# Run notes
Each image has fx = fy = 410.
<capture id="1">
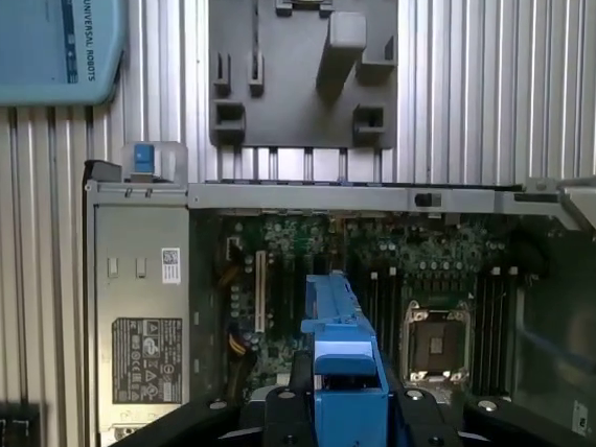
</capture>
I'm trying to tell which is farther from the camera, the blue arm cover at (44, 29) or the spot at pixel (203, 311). The blue arm cover at (44, 29).
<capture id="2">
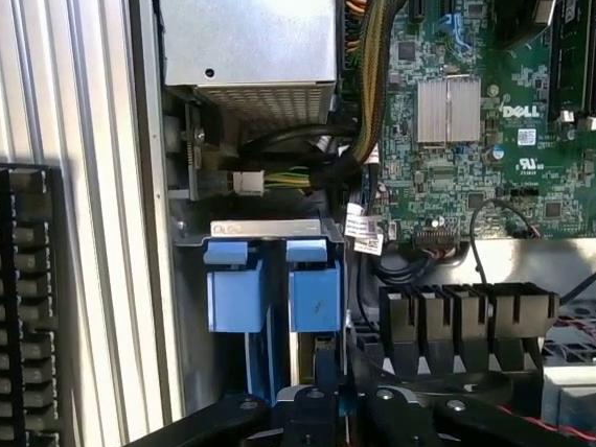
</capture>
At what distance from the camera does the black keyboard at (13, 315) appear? 31.0 cm.
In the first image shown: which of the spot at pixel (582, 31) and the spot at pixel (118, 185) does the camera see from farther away The spot at pixel (582, 31).
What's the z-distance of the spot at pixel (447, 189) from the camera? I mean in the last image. 30.0 cm.
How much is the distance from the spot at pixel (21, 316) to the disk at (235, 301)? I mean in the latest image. 22.7 cm.
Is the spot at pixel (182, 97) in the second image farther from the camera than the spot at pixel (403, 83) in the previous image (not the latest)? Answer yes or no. No.
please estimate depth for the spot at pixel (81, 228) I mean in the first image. 46.0 cm.
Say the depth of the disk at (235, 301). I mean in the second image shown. 17.1 cm.
